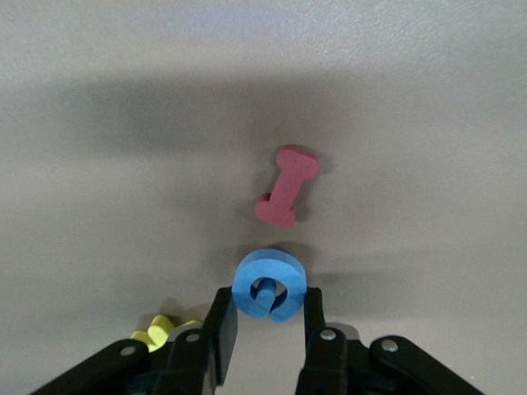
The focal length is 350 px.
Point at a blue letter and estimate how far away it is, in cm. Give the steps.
Pixel: (268, 285)
Edge pixels: (234, 276), (305, 293)
Span in the image = sqrt((305 - 234)^2 + (293 - 276)^2) = 73 px
Actual span: about 3.1 cm
Distance from the camera = focal length * actual span / span in the image = 350 * 3.1 / 73 = 14.9 cm
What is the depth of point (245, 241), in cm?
15.3
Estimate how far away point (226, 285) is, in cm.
16.0
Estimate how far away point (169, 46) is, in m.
0.13
